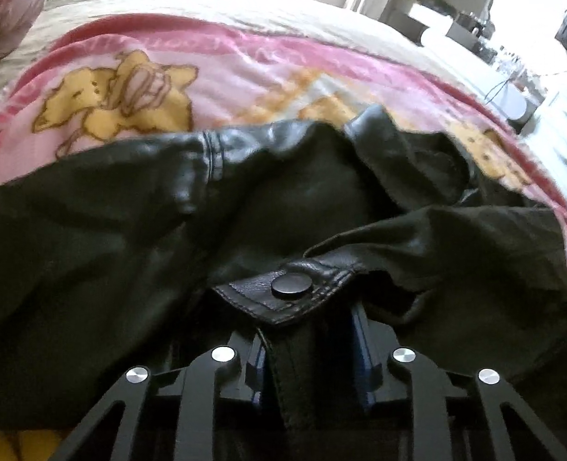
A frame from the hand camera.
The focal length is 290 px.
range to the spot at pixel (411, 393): 58 millimetres
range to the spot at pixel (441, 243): 170 millimetres
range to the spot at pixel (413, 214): 185 millimetres
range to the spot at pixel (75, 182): 143 millimetres
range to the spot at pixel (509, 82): 1078 millimetres
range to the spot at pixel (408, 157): 236 millimetres
